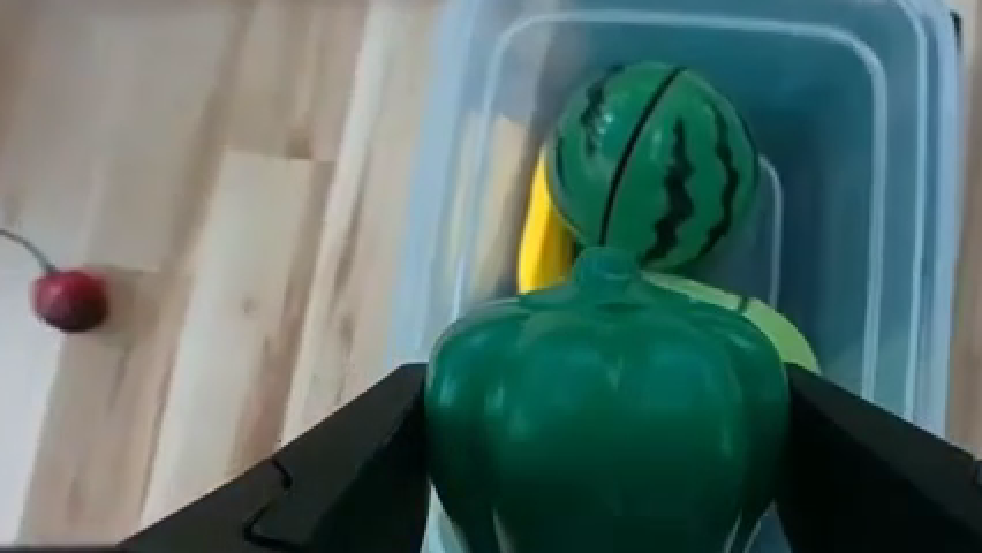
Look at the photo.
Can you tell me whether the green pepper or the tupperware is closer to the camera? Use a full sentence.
Between the green pepper and the tupperware, the one closer to the camera is the green pepper.
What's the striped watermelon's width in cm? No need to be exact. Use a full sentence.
To grasp the striped watermelon, the gripper must open about 6 cm.
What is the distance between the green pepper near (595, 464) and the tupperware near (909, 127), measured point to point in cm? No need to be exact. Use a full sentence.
The segment joining the green pepper and the tupperware has a length of 14 cm.
